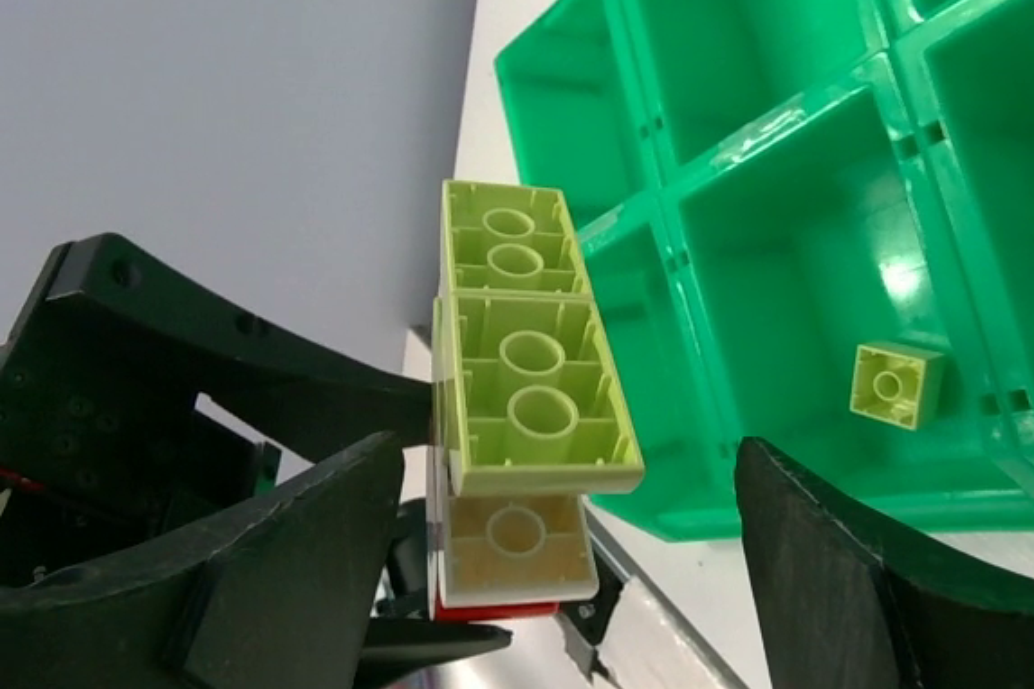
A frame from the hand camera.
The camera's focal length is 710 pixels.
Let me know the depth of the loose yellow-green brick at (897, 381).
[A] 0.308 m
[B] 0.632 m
A
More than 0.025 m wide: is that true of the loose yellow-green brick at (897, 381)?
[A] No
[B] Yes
B
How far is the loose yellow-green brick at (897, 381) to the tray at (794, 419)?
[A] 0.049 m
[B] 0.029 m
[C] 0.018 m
A
